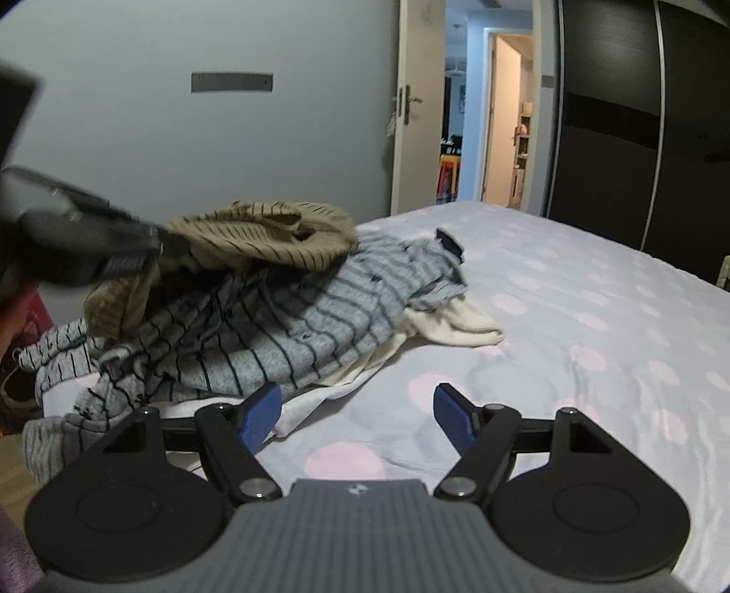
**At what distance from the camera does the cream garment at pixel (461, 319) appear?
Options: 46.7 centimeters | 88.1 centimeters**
46.7 centimeters

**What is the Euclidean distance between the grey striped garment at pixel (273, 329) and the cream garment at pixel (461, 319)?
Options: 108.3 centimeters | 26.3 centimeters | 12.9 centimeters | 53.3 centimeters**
26.3 centimeters

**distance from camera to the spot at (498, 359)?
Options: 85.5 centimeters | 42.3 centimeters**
42.3 centimeters

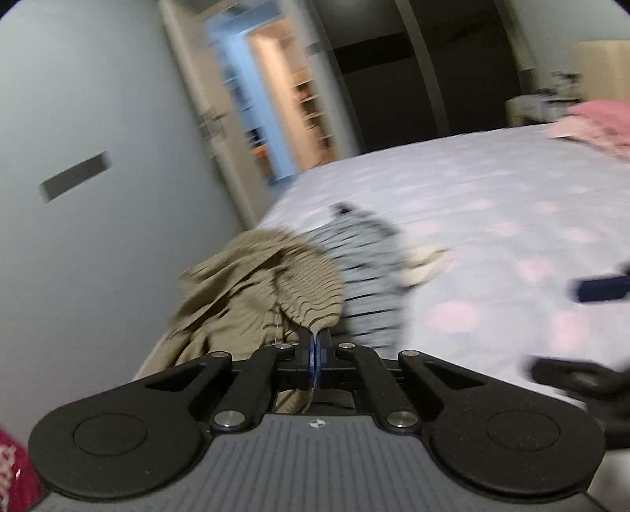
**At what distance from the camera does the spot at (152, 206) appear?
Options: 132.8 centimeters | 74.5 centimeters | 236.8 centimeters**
132.8 centimeters

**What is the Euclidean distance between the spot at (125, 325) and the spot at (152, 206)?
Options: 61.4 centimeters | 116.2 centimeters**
61.4 centimeters

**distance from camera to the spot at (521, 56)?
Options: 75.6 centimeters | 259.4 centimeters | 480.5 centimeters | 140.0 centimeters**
140.0 centimeters

